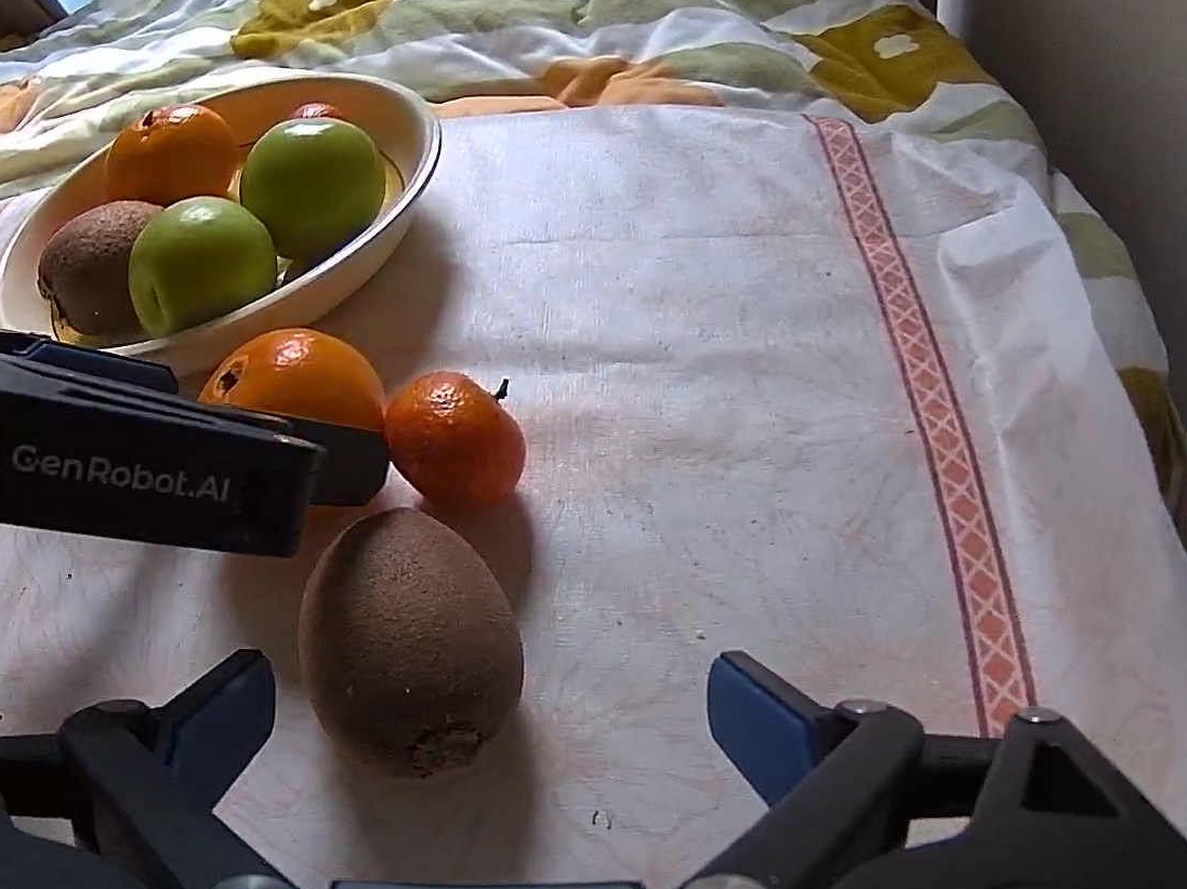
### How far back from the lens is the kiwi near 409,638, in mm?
About 167 millimeters.

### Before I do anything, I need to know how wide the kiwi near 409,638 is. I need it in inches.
About 1.9 inches.

